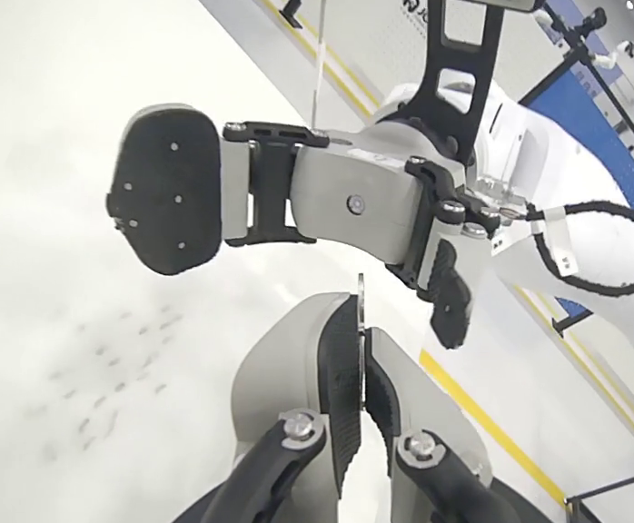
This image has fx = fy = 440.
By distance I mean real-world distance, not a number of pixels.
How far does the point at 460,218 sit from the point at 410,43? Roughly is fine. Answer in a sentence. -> I'd say 314 centimetres.
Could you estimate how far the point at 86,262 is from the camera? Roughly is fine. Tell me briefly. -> About 30 centimetres.
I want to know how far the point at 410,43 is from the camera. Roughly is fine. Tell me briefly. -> Maybe 294 centimetres.
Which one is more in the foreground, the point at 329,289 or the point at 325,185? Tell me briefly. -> The point at 325,185, I think.
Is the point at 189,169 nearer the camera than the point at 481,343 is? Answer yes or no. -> yes
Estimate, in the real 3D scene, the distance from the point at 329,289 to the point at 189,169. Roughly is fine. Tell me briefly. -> Close to 30 centimetres.
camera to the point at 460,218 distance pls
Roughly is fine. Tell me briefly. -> 16 centimetres or so.
